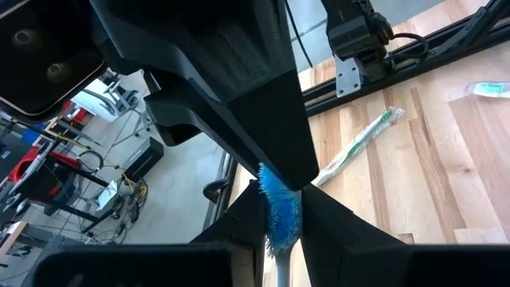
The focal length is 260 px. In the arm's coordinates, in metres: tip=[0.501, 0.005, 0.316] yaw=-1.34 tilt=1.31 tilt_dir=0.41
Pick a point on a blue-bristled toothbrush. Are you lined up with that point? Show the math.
Blue-bristled toothbrush: at (278, 211)
Spot straight below the gripper: (281, 191)
Gap right in the image ≈ 0.005 m
Gap up in the image ≈ -0.020 m
Image right, in the arm's axes = (cos(yaw), sin(yaw)) = (cos(-1.34), sin(-1.34)) = (0.229, -0.973)
Image up, in the arm's axes = (-sin(yaw), cos(yaw)) = (0.973, 0.229)
Move = gap right × image right + gap up × image up = 0.005 × (0.229, -0.973) + (-0.020) × (0.973, 0.229) = (-0.018, -0.009) m
Goal = tip + move = (0.501, 0.005) + (-0.018, -0.009) = (0.483, -0.004) m
Distance to move = √((-0.018)² + (-0.009)²) = 0.02012 m
Lined up (within 0.02 m)? 0.02012 ≥ 0.02, so no
